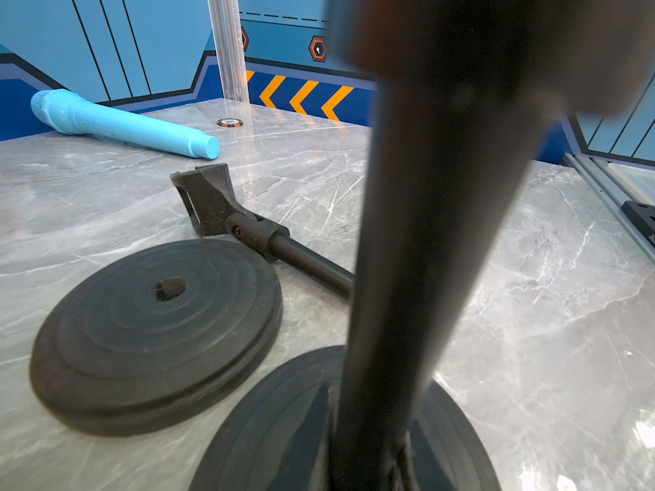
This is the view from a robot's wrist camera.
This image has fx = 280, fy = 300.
How far to go forward till I'm level with the base disc at (162,331) (cm)? Answer in JSON. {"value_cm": 3}
Does the base disc at (162,331) sit on the left-hand side of the gripper in this picture? Answer in JSON. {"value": true}
